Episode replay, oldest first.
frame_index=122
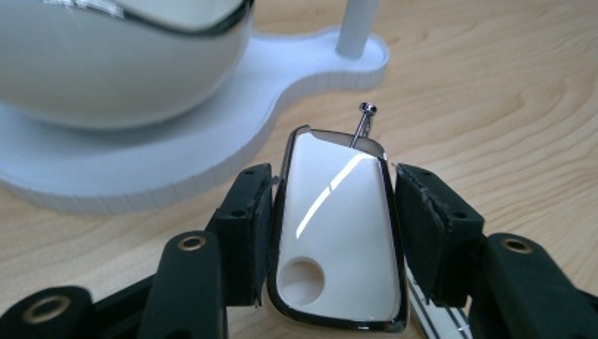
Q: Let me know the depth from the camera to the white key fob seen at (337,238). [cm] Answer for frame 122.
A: 8.7 cm or so.
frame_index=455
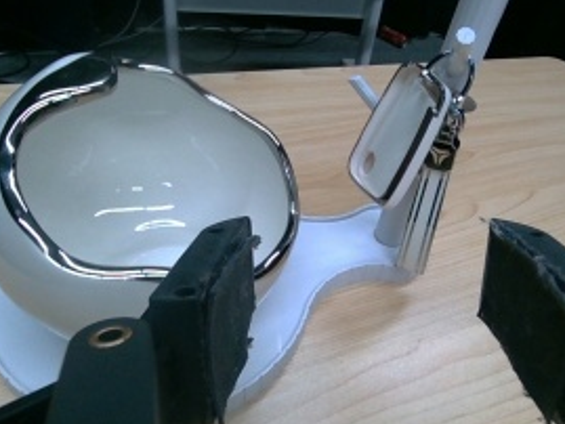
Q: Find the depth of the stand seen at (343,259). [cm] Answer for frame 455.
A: Maybe 28.1 cm.
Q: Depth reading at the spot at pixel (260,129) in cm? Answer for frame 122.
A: About 17.7 cm from the camera.
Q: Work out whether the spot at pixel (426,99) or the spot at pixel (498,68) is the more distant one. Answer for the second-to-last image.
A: I'd go with the spot at pixel (498,68).
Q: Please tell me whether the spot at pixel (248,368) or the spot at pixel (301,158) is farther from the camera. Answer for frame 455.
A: The spot at pixel (301,158) is further.
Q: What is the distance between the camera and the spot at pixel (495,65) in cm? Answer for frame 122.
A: About 26.7 cm.
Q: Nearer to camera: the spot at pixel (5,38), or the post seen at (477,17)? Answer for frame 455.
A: the post seen at (477,17)
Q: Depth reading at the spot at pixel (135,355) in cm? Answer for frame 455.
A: 6.4 cm, roughly.
